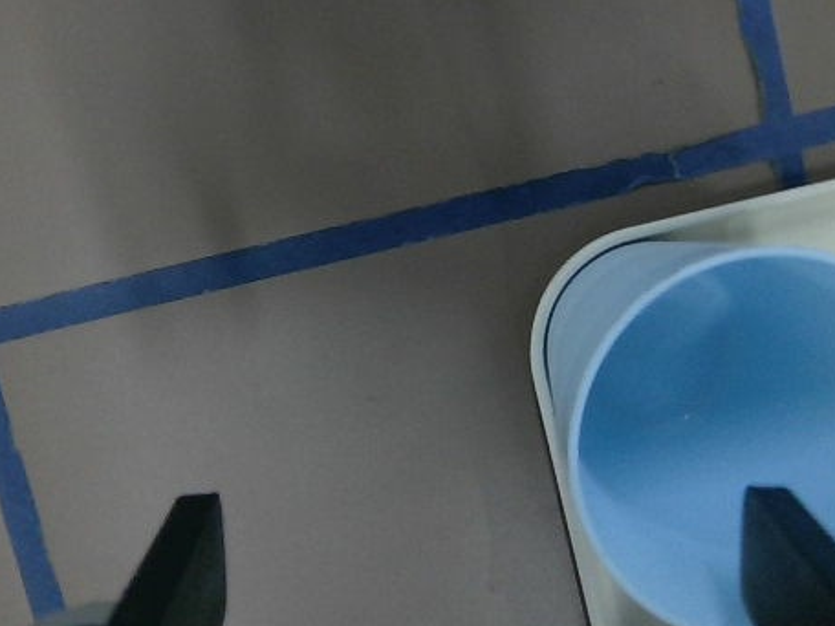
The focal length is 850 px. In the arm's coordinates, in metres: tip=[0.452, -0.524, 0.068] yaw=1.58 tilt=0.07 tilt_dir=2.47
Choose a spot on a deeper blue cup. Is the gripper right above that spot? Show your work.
Deeper blue cup: at (718, 370)
Where the gripper would land: (447, 398)
Offset right in the image ~ 0.074 m
Offset up in the image ~ 0.006 m
Image right, in the arm's axes = (cos(yaw), sin(yaw)) = (cos(1.58), sin(1.58)) = (-0.009, 1.000)
Image up, in the arm's axes = (-sin(yaw), cos(yaw)) = (-1.000, -0.009)
Move = offset right * image right + offset up * image up = 0.074 * (-0.009, 1.000) + 0.006 * (-1.000, -0.009) = (-0.007, 0.074) m
New position = tip + move = (0.452, -0.524) + (-0.007, 0.074) = (0.445, -0.450) m
Distance to move = sqrt((-0.007)**2 + 0.074**2) = 0.074 m
Lined up (within 0.02 m)? 0.074 >= 0.02, so no
